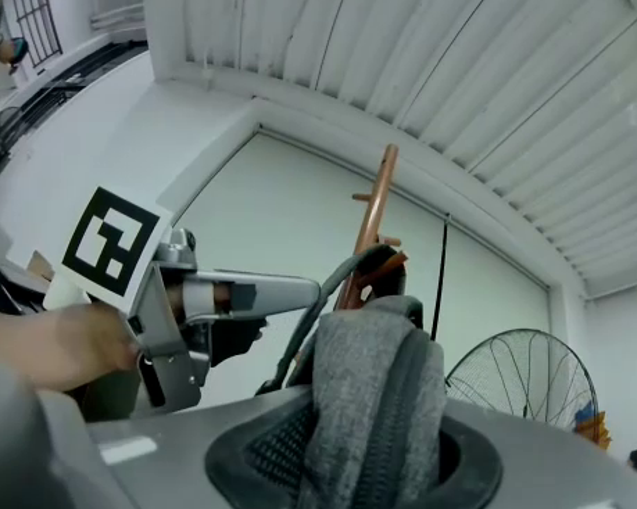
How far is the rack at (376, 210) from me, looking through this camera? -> 0.392 metres
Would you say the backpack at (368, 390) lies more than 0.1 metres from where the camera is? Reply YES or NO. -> NO
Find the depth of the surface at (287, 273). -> 1.150 metres
